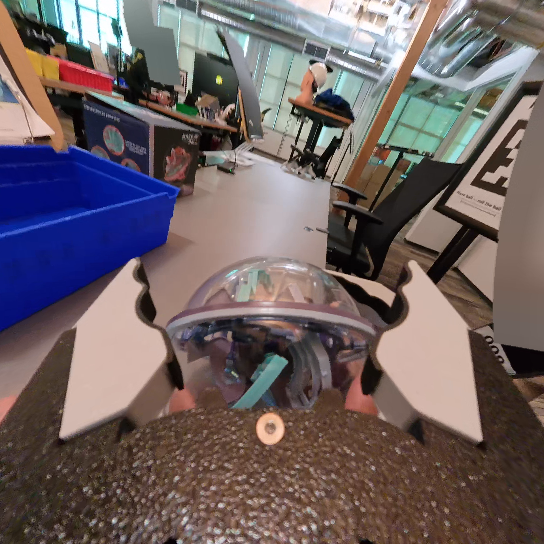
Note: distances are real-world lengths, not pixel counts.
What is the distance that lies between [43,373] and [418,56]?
449.4 centimetres

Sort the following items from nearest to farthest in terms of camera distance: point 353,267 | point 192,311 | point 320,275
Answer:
point 192,311 < point 320,275 < point 353,267

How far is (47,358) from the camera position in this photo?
68 millimetres

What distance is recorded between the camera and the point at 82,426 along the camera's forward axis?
0.054 metres

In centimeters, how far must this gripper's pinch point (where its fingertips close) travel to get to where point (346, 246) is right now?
122.2

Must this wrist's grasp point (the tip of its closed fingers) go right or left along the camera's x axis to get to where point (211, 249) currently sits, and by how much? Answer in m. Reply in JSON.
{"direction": "left", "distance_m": 0.120}

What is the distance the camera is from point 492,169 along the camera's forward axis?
0.562m

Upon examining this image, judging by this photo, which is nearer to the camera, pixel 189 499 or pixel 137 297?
pixel 189 499

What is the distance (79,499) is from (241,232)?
0.537 meters

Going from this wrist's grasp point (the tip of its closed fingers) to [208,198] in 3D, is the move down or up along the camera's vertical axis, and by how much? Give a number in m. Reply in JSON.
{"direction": "up", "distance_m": 0.206}

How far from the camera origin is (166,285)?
33.3cm

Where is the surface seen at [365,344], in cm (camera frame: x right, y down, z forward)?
(5.3, 4.1, 12.9)

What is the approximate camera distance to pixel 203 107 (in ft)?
11.077

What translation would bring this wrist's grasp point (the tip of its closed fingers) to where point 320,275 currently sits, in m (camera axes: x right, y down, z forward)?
(0.035, 0.017, 0.013)

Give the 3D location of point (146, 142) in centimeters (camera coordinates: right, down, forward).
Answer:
(-25.6, -26.3, 46.4)

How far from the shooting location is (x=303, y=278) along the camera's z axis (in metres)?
0.156

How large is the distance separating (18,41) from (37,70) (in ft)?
5.445

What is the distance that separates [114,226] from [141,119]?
0.988 feet

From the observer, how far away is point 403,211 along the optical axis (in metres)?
1.130

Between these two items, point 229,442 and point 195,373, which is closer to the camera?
point 229,442

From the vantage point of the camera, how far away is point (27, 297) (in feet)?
0.735

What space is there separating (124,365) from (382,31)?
20.382ft

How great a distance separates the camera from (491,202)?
0.555m

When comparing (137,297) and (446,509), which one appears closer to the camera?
(446,509)

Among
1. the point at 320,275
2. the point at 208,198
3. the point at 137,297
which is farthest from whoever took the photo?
the point at 208,198

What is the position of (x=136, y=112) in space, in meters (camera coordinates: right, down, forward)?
(-0.287, -0.339, 0.485)

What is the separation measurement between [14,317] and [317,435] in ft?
1.026
